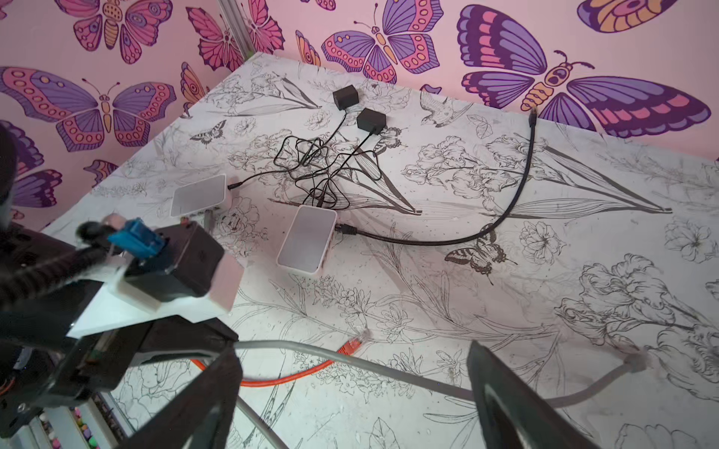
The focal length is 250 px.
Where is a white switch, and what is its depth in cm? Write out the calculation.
Position in the image: (308, 238)
Endpoints: (295, 272), (318, 207)
Apparent span = sqrt((318 - 295)^2 + (272 - 207)^2) = 69 px
Actual span: about 10.3 cm
Depth = focal length * actual span / apparent span = 250 * 10.3 / 69 = 37.3 cm
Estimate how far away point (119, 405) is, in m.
0.327
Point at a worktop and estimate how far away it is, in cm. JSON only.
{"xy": [564, 272], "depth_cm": 33.1}
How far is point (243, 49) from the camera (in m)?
0.785
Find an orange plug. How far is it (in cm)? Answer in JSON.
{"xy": [356, 339], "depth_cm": 32.0}
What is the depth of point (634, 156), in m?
0.401
